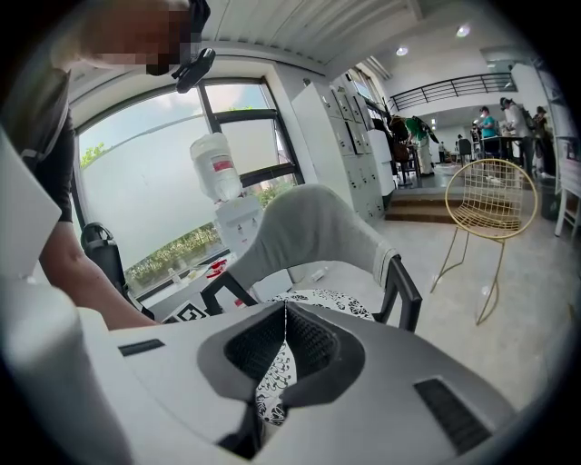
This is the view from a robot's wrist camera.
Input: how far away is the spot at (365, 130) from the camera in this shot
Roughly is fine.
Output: 146 centimeters
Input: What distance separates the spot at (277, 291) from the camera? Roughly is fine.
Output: 104 centimeters
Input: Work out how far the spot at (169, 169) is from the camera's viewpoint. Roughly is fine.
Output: 105 centimeters
